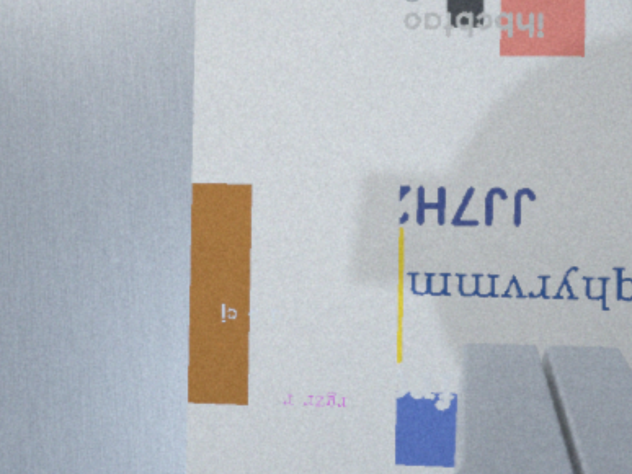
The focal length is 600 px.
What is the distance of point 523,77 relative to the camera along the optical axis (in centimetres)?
12.4

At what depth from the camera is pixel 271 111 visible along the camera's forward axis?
134mm

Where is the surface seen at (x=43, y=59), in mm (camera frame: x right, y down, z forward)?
(-68, -45, 156)

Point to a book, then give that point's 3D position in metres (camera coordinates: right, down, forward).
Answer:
(503, 147), at (0.041, -0.019, 0.126)

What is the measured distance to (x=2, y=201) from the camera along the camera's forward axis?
0.161 meters

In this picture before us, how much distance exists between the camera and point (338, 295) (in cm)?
13.5

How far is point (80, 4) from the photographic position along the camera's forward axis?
0.153 m

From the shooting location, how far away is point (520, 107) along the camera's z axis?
0.125m

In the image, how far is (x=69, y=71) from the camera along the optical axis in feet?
0.509

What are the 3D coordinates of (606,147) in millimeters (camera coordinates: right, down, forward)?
(62, -19, 123)

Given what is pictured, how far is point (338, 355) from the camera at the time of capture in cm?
13.6
